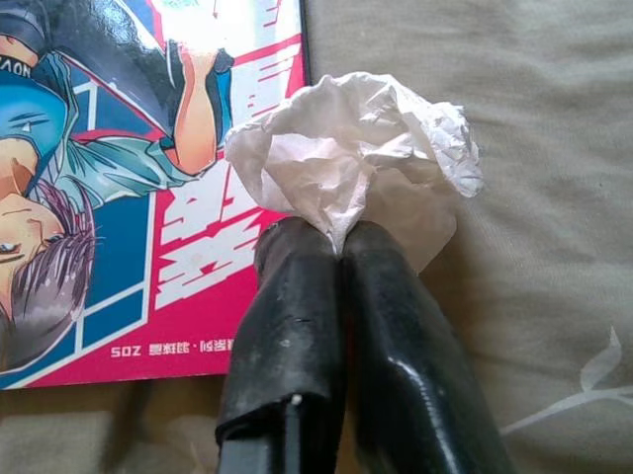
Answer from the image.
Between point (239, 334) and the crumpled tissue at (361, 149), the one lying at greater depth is the crumpled tissue at (361, 149).
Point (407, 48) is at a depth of 15.8 cm.
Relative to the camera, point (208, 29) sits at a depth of 14.6 cm.
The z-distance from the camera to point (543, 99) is 15.6 cm.
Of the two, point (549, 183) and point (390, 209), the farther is point (549, 183).
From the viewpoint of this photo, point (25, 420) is 11.5 cm away.
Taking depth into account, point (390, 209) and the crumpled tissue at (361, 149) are 1.9 cm apart.
